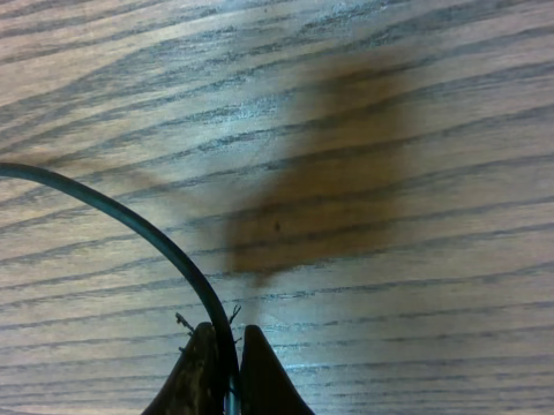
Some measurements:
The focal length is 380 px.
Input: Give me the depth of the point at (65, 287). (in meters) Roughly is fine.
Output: 0.12 meters.
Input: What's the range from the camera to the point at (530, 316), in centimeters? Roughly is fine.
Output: 11 centimeters.
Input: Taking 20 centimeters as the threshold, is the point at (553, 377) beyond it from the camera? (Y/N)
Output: N.
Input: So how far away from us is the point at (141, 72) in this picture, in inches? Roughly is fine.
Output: 4 inches.
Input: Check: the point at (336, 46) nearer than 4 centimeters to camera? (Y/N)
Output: N.
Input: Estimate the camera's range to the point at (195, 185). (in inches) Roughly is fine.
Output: 4 inches.
